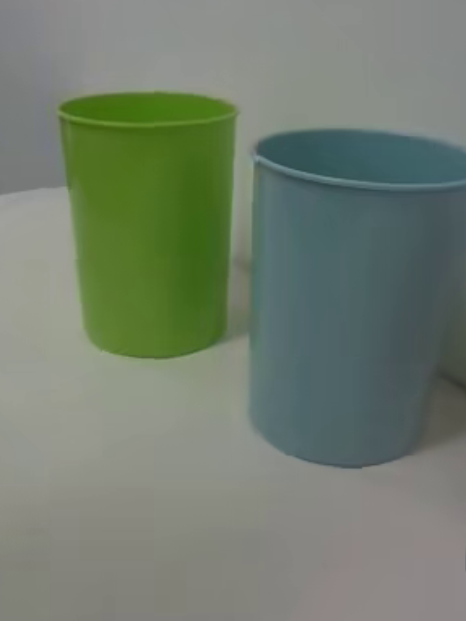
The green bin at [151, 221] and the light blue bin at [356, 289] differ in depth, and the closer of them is the light blue bin.
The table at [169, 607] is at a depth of 36.6cm.
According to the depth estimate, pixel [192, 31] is 80.5cm from the camera.
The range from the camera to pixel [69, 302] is 72.5cm.
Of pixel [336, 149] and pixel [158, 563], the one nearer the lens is pixel [158, 563].
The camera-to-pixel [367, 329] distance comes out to 43.1cm.
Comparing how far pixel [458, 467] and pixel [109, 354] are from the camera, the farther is pixel [109, 354].
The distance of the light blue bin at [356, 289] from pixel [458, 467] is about 18.2cm.
